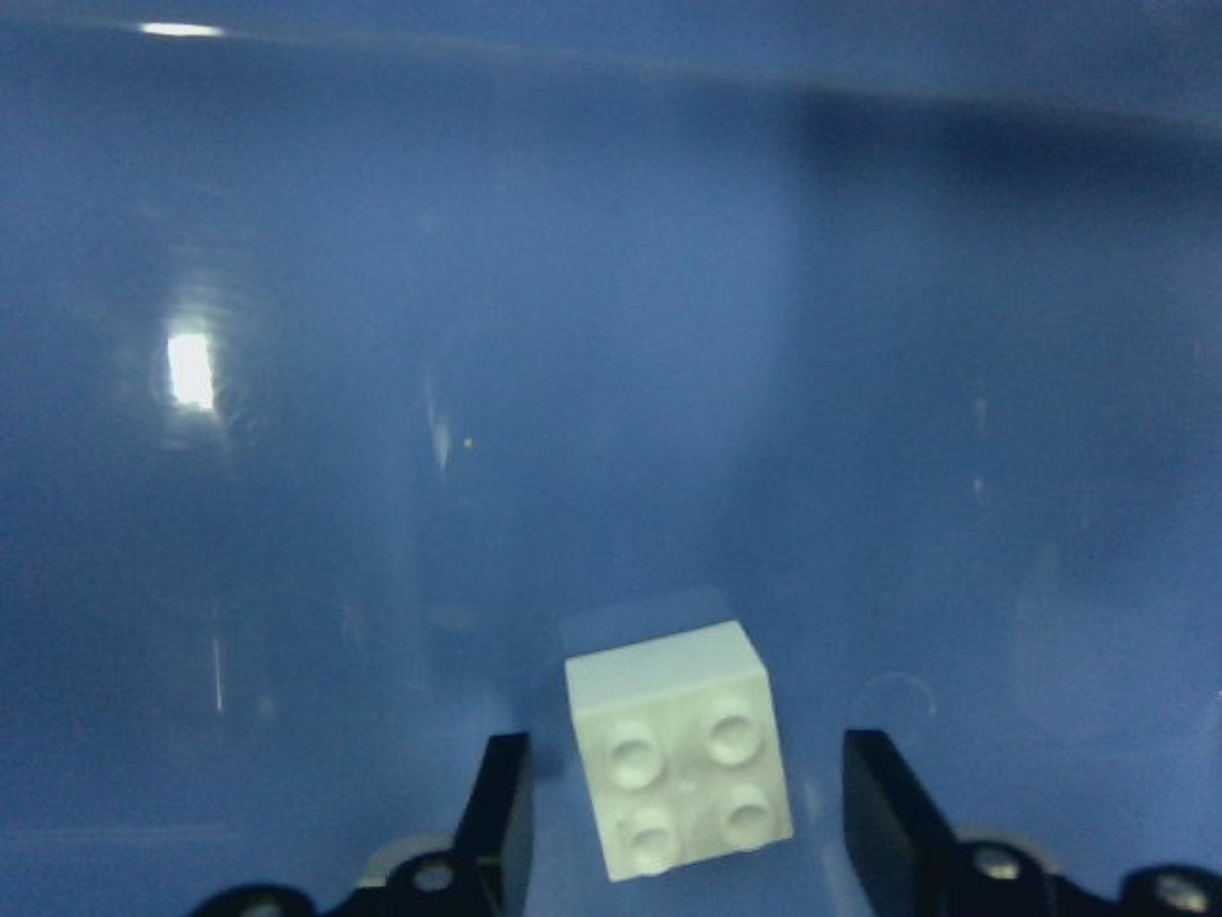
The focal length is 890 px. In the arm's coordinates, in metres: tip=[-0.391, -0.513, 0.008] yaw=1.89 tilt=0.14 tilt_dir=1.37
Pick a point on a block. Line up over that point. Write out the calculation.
Block: pixel (673, 711)
Where the gripper would land: (684, 779)
Error right in the picture ≈ -0.004 m
Error up in the picture ≈ 0.019 m
Picture right, in the arm's axes = (cos(yaw), sin(yaw)) = (cos(1.89), sin(1.89)) = (-0.314, 0.949)
Picture up, in the arm's axes = (-sin(yaw), cos(yaw)) = (-0.949, -0.314)
Move = error right · picture right + error up · picture up = -0.004 · (-0.314, 0.949) + 0.019 · (-0.949, -0.314) = (-0.017, -0.010) m
Goal = tip + move = (-0.391, -0.513) + (-0.017, -0.010) = (-0.408, -0.523) m
Length of the move = √((-0.017)² + (-0.010)²) = 0.01972 m
Lined up before the move (within 0.02 m)? 0.01972 < 0.02, so yes
